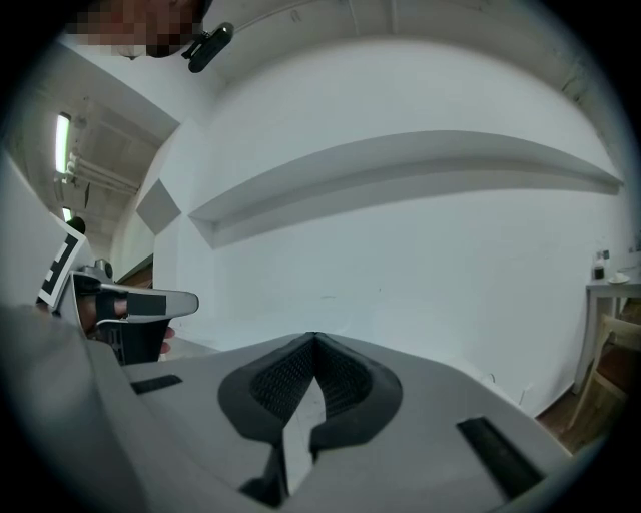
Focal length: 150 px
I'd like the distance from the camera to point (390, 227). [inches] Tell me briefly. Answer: The distance between the lens and point (390, 227) is 18.6 in.
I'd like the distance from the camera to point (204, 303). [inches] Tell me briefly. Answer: The distance between the lens and point (204, 303) is 23.6 in.
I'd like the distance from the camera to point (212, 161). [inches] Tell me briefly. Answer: The distance between the lens and point (212, 161) is 22.6 in.
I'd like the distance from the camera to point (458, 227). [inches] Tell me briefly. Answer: The distance between the lens and point (458, 227) is 15.9 in.
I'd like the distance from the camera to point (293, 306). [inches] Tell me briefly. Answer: The distance between the lens and point (293, 306) is 21.1 in.
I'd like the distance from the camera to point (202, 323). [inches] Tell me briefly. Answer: The distance between the lens and point (202, 323) is 22.3 in.
